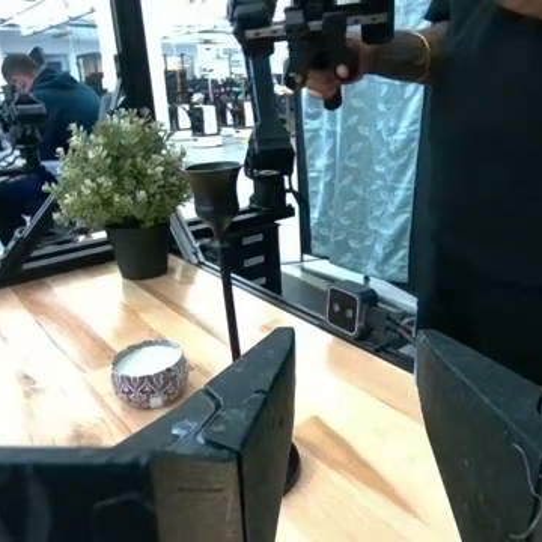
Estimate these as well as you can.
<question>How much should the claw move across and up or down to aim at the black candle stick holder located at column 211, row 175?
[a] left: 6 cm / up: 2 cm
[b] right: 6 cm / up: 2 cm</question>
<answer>[a]</answer>
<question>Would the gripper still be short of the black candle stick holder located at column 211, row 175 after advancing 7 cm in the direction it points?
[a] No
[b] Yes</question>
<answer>[b]</answer>
